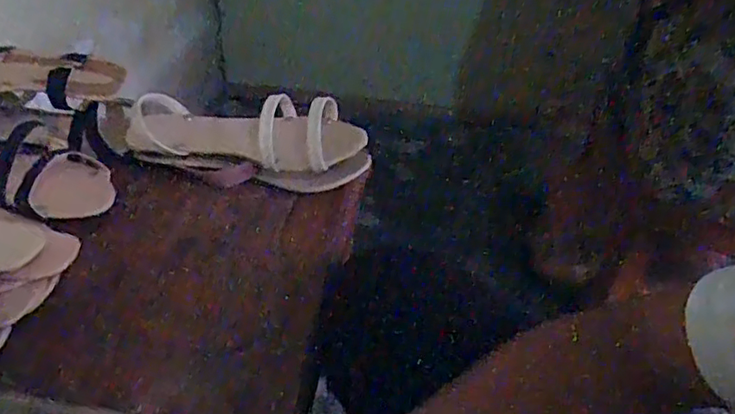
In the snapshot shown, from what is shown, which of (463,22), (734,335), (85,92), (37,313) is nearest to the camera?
(734,335)

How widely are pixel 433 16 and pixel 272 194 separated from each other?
9.80 inches

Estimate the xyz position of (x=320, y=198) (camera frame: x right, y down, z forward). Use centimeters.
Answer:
(-4.5, -0.8, 55.0)

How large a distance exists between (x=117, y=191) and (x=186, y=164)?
0.066 m

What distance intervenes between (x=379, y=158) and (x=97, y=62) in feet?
0.902

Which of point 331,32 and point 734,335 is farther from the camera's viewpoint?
point 331,32

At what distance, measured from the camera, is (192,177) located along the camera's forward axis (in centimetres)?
55.2

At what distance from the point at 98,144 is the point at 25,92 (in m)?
0.079

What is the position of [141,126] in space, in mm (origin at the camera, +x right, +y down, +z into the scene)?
(-208, -74, 534)

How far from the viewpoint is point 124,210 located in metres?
0.531

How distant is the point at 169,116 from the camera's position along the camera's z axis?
56.9 centimetres

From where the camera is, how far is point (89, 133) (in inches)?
21.92

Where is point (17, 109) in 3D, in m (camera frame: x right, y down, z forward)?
(-0.333, -0.093, 0.553)

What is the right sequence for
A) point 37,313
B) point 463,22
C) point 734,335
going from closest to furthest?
point 734,335 → point 463,22 → point 37,313

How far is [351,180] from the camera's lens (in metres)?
0.547

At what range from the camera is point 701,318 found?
0.307m

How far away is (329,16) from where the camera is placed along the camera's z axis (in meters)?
0.415

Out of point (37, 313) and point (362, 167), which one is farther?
point (362, 167)

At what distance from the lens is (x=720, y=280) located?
299 millimetres

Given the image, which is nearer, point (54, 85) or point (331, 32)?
point (331, 32)

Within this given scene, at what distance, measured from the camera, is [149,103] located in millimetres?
558

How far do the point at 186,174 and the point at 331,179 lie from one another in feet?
0.454

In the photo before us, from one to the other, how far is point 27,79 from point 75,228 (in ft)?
0.524
